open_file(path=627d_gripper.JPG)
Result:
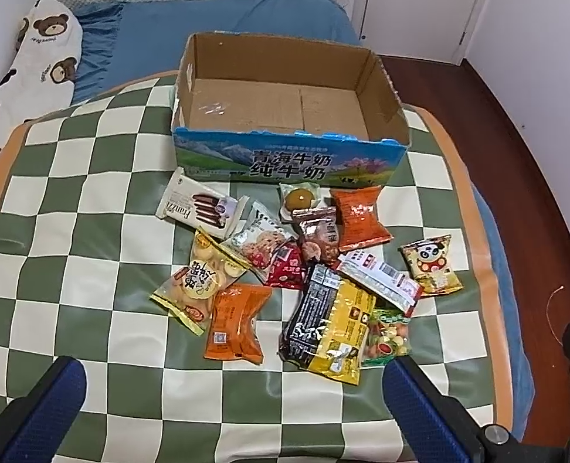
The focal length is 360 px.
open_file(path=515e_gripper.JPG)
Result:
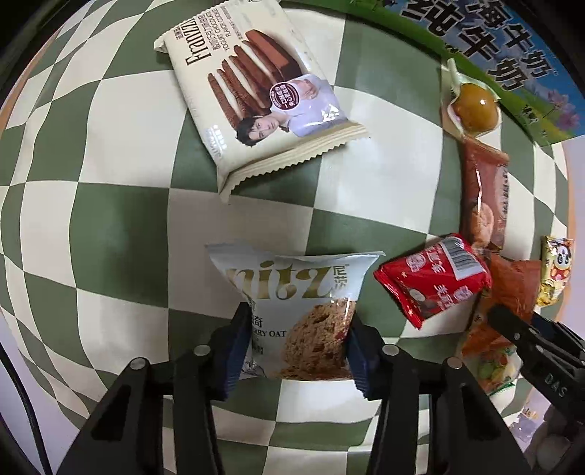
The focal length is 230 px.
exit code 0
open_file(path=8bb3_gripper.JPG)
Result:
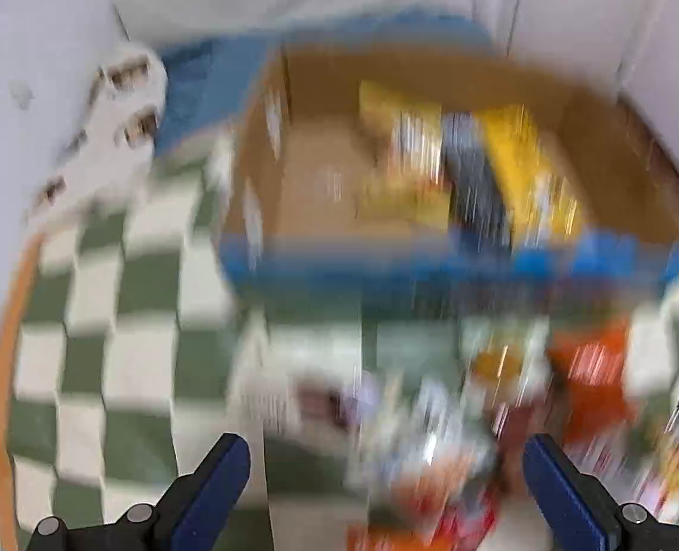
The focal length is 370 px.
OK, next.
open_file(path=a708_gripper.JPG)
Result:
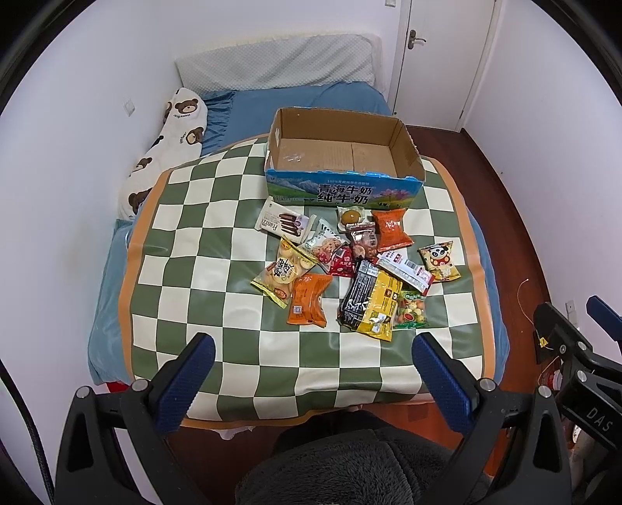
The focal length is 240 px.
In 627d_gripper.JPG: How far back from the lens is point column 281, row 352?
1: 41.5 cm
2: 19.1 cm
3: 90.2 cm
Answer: 1: 41.5 cm
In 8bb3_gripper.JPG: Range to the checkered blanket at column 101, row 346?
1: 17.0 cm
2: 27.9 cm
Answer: 2: 27.9 cm
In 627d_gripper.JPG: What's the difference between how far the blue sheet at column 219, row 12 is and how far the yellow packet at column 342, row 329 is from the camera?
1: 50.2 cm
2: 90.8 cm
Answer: 2: 90.8 cm
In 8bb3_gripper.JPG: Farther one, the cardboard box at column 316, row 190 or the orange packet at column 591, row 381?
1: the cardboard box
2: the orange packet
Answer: 1: the cardboard box
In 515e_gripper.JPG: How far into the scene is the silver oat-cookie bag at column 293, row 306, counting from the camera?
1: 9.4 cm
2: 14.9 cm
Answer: 1: 9.4 cm
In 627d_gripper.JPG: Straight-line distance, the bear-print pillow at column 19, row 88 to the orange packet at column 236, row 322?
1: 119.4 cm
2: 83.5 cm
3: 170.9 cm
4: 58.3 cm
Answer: 1: 119.4 cm
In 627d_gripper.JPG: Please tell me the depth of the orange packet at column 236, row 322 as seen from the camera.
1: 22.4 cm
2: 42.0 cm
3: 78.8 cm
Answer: 2: 42.0 cm
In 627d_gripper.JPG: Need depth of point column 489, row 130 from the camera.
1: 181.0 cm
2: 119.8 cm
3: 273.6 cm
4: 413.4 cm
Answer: 1: 181.0 cm
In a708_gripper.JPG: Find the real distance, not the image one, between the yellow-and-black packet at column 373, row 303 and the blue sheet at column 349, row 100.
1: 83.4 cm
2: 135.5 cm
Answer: 2: 135.5 cm
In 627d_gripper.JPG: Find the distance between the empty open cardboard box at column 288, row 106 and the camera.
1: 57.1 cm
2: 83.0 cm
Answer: 1: 57.1 cm
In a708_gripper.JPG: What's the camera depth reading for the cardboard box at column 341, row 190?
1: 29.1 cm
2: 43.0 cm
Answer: 2: 43.0 cm
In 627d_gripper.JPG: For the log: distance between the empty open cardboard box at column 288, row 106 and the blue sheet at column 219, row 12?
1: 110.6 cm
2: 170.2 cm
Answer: 1: 110.6 cm
